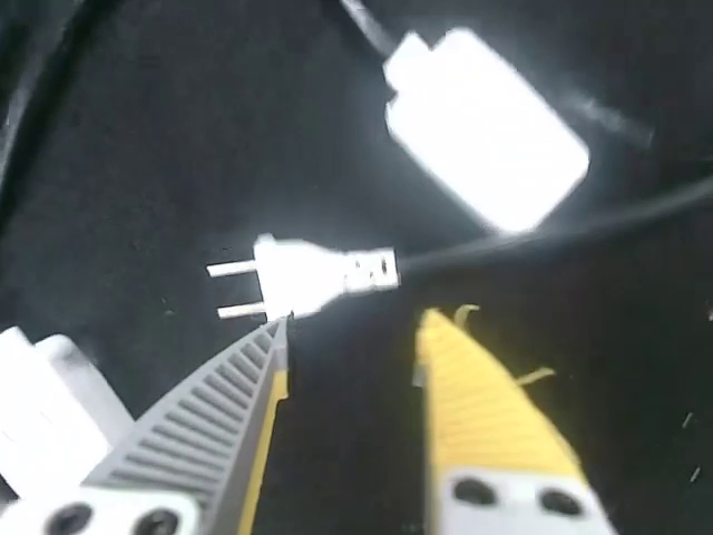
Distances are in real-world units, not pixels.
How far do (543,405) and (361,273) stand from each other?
0.247ft

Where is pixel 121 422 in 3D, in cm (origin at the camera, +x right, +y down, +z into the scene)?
(-6.6, 4.8, 15.1)

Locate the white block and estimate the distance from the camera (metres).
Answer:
(485, 128), 0.138 metres

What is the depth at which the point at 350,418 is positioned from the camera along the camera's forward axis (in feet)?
0.52

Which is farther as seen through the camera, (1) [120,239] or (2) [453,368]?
(1) [120,239]

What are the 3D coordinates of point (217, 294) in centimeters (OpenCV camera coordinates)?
(-3.6, 1.0, 14.3)

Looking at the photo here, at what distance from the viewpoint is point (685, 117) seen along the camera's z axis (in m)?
0.15

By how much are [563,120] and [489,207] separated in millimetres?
31

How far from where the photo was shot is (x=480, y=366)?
0.11 meters

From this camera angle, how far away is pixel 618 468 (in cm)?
17.3

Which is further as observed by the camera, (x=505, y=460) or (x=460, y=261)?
(x=460, y=261)

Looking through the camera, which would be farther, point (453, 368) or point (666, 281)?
point (666, 281)

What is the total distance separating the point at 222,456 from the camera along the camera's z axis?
85 millimetres

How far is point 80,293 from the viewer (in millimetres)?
141

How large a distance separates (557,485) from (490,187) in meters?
0.09

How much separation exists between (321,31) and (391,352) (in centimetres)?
9.2

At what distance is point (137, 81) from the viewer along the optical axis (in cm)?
13.0

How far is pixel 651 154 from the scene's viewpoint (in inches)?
5.79
